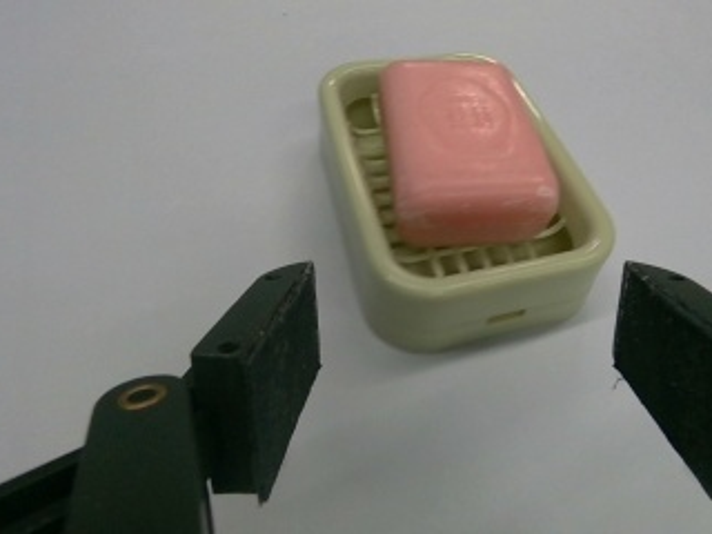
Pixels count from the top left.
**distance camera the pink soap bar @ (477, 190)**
15 cm

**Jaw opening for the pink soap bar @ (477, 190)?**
5 cm

